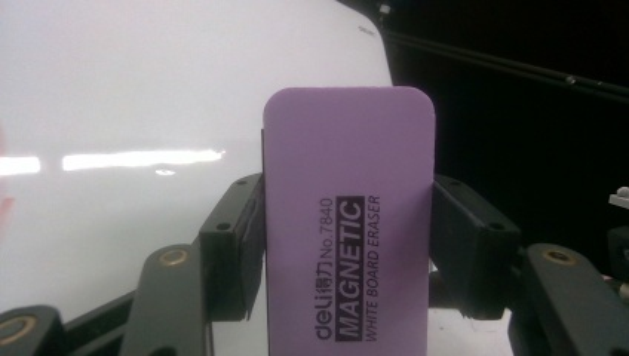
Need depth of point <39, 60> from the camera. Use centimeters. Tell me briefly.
It's roughly 14.1 cm from the lens.
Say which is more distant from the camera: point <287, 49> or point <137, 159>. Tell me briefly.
My answer is point <287, 49>.
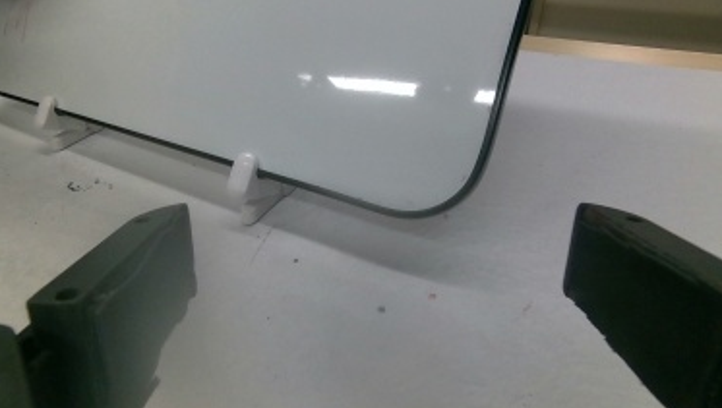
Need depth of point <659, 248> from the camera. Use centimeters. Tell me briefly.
It's roughly 7.3 cm from the lens.
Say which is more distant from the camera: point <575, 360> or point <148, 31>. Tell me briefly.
My answer is point <148, 31>.
